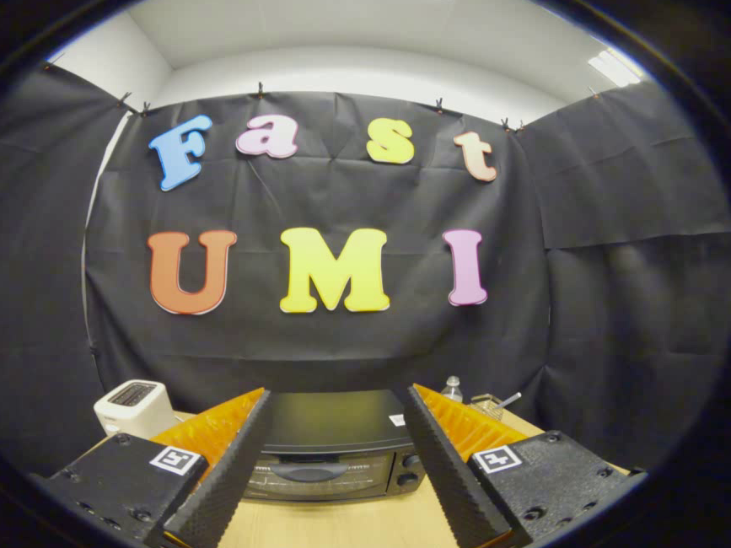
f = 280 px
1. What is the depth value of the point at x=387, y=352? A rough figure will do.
~80 centimeters
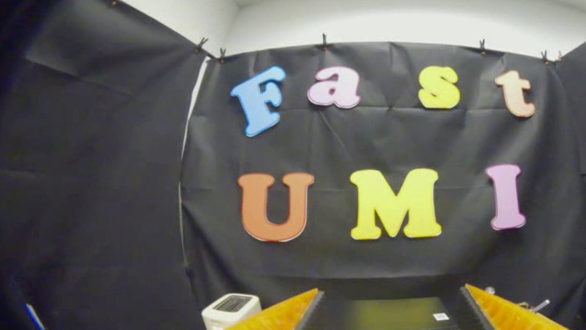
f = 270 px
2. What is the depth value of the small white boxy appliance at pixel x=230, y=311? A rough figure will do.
~62 centimeters
